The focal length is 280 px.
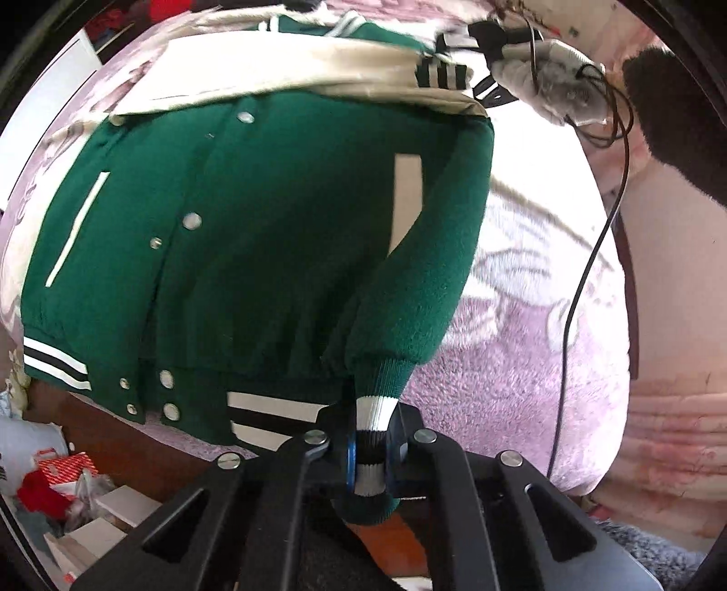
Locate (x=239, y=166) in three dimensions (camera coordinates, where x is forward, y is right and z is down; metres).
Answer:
(0.195, -0.105, -0.115)

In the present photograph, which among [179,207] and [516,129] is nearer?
[179,207]

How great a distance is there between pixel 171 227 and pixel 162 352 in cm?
9.6

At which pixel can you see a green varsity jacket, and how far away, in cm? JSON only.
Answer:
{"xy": [255, 227], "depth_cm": 18.1}

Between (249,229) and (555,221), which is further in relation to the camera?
(555,221)

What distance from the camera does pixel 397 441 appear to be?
7.7 centimetres

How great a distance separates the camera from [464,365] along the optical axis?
21.8 centimetres

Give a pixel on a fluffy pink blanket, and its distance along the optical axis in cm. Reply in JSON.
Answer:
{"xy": [523, 364], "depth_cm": 22.4}

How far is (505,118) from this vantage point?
311 millimetres

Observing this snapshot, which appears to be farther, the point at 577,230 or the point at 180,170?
the point at 577,230

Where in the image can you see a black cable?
[586, 273]

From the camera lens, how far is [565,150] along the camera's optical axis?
1.047ft

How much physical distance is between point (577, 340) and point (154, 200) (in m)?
0.434

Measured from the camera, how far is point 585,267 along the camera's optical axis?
0.265 metres

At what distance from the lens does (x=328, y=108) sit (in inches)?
8.68

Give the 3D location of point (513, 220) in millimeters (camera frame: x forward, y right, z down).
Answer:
(264, 161, -92)

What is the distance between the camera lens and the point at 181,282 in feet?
0.542

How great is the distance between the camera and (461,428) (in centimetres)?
20.6

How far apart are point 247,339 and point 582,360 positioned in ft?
1.048

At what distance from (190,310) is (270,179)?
0.378ft
